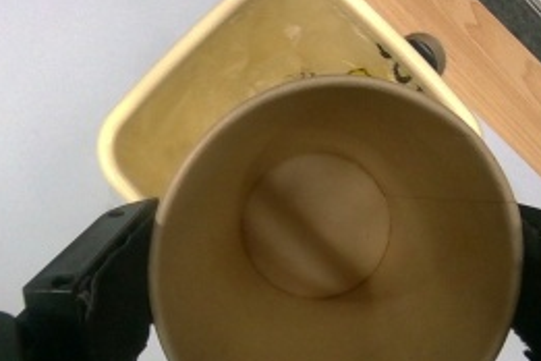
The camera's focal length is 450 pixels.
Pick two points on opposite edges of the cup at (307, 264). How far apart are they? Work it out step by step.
Real size ≈ 6.7 cm
Opposite edges: (152, 264), (521, 264)
Apparent size = 521 - 152 = 369 px
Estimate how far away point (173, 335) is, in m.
0.082
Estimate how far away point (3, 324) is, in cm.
6.4
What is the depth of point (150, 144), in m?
0.262
